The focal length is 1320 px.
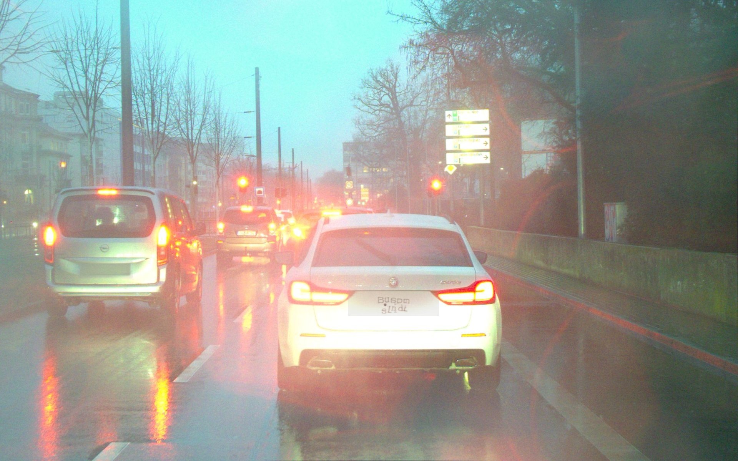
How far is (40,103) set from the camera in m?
17.3

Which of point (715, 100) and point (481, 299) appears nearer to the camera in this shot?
point (481, 299)

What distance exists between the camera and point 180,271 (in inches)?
688

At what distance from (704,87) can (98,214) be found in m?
11.9

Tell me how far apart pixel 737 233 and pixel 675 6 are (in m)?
7.49

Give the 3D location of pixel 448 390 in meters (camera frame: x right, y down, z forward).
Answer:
(0.62, 1.23, 9.91)

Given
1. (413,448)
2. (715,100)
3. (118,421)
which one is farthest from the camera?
(715,100)

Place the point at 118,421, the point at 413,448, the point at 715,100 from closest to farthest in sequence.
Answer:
1. the point at 413,448
2. the point at 118,421
3. the point at 715,100

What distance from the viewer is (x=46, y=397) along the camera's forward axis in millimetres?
17260

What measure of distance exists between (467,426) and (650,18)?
15.3 metres

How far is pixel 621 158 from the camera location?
26.1 meters

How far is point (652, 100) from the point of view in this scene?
23.7m

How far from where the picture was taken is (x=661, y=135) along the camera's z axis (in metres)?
23.7

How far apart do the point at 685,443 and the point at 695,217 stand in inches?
155

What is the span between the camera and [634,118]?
24138 mm

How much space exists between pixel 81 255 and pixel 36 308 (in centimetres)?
95

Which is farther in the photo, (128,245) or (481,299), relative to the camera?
(128,245)

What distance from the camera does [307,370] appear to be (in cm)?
994

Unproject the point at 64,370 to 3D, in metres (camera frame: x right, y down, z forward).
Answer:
(-3.96, 1.88, 17.27)

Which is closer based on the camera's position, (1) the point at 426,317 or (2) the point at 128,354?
(1) the point at 426,317

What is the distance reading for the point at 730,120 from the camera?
70.0 ft

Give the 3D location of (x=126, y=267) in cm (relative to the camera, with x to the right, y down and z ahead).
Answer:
(-318, 55, 1746)

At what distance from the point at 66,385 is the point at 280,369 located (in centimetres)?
819
